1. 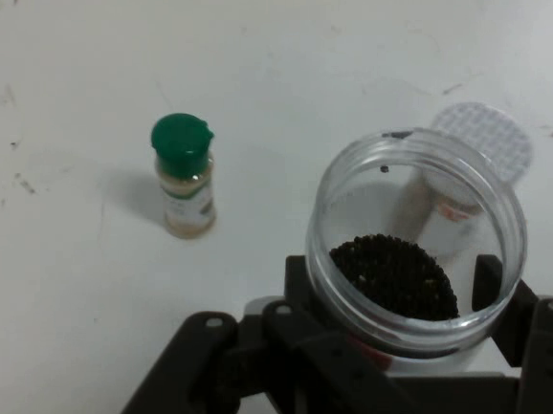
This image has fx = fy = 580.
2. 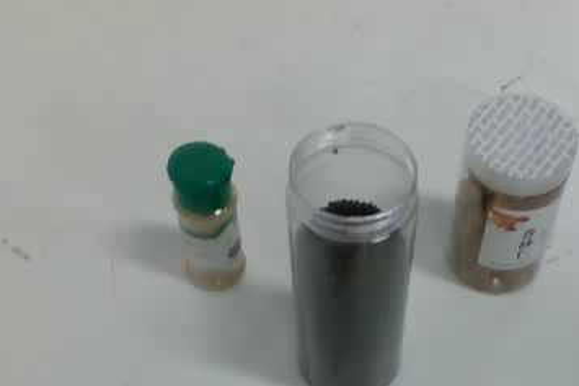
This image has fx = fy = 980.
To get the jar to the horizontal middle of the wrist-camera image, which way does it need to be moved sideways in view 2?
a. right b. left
b
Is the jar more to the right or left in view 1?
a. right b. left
b
